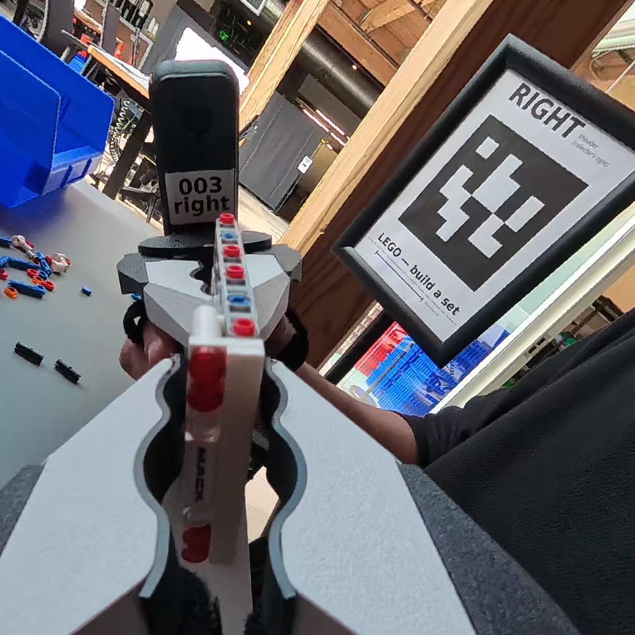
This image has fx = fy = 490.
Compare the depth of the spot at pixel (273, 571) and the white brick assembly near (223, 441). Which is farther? Probably the white brick assembly near (223, 441).
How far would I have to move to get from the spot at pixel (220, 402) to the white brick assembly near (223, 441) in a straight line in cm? About 1.1cm apart.
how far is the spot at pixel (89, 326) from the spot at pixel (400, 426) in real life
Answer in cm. The distance is about 27.8cm.
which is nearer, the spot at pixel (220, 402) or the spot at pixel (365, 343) The closer one is the spot at pixel (220, 402).
